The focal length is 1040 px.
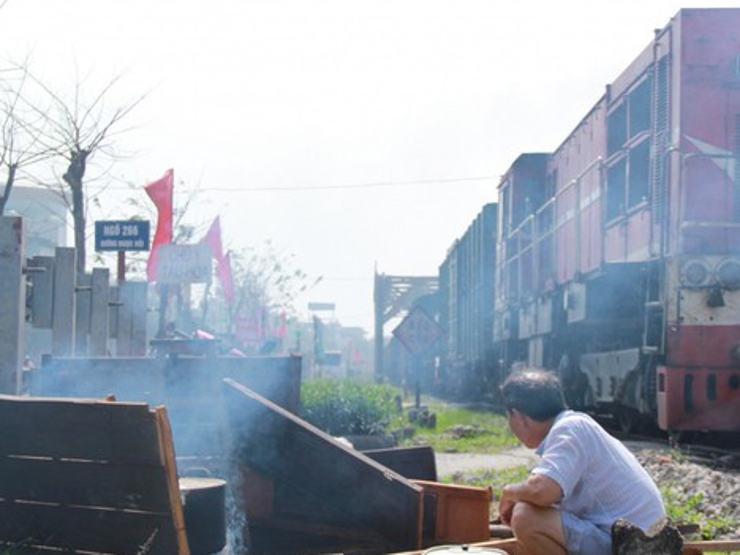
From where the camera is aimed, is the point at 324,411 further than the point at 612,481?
Yes

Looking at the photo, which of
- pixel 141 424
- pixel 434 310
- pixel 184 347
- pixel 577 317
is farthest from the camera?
pixel 434 310

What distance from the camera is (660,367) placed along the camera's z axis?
1010 centimetres

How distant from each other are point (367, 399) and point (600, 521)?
1129cm

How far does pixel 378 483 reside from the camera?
18.0ft

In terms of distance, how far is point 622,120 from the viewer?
12.5 metres

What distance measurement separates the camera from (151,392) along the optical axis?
670cm

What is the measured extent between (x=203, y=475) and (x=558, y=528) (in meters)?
2.95

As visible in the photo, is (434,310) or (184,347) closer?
(184,347)

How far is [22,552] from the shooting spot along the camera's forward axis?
4.48m

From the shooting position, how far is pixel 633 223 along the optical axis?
11.6 metres

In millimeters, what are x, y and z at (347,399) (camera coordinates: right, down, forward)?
(-332, 1772, 15112)

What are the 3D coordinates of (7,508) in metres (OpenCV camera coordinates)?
(-1.59, 1.01, 4.62)

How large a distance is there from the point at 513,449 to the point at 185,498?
28.0 feet

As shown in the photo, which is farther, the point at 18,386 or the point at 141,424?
the point at 18,386

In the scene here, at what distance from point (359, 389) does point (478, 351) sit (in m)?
8.94

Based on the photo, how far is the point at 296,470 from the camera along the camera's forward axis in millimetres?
5666

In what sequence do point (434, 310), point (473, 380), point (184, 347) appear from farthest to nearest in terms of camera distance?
point (434, 310)
point (473, 380)
point (184, 347)

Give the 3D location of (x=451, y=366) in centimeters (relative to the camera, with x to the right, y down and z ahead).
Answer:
(270, 294, 3435)

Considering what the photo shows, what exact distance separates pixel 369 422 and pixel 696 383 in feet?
20.3

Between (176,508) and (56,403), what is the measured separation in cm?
72

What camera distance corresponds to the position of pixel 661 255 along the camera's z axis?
10.2m

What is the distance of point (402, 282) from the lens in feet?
197
